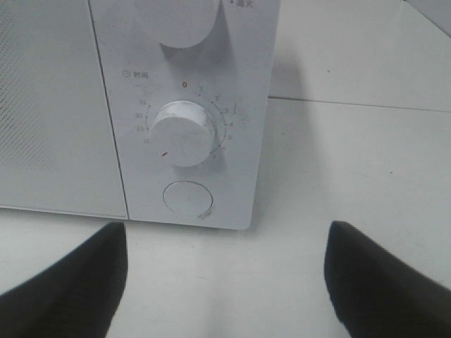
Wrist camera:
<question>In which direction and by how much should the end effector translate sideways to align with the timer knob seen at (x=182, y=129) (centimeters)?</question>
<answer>left 2.3 centimeters</answer>
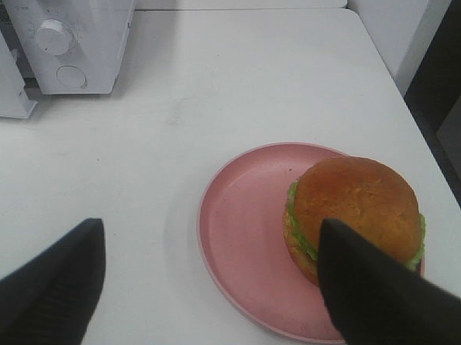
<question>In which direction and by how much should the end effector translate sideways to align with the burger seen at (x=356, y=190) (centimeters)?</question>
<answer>right 11.5 centimeters</answer>
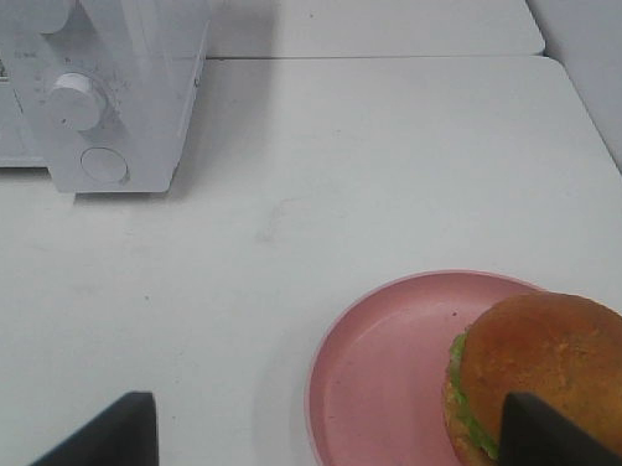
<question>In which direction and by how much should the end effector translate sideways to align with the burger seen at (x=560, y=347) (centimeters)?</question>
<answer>right 11.5 centimeters</answer>
